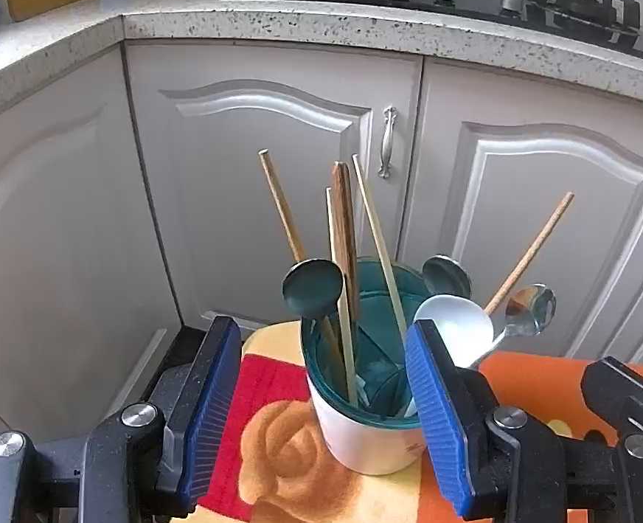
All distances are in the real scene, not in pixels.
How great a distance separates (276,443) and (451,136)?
17.39 inches

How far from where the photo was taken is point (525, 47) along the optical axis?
453 millimetres

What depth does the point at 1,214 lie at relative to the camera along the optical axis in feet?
1.472

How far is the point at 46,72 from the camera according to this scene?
1.445ft

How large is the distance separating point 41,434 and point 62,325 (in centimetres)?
18.0

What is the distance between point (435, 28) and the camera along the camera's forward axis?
470mm

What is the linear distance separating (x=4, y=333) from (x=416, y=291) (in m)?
0.511

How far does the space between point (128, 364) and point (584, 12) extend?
108.4 cm

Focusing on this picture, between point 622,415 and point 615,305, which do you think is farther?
point 615,305

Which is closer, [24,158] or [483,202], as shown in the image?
[24,158]

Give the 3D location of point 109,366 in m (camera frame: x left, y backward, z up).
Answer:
(0.388, -0.759, -0.200)

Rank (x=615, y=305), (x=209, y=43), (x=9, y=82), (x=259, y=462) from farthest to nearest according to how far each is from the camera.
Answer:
(x=615, y=305), (x=209, y=43), (x=9, y=82), (x=259, y=462)

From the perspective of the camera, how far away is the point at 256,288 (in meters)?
0.876

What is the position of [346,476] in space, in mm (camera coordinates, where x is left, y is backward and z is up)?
(-21, -344, -177)

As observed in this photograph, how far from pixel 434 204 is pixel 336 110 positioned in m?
0.201

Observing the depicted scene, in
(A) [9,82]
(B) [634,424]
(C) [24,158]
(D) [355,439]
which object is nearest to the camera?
(B) [634,424]

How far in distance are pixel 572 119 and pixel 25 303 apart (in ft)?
2.530

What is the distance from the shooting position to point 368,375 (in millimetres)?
336

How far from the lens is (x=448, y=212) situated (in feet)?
2.164

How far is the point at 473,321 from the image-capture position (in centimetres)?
28.4

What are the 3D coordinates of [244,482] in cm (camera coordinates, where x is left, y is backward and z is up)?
(6.2, -33.8, -18.1)

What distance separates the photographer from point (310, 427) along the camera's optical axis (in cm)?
37.9

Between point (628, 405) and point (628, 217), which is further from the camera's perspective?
point (628, 217)
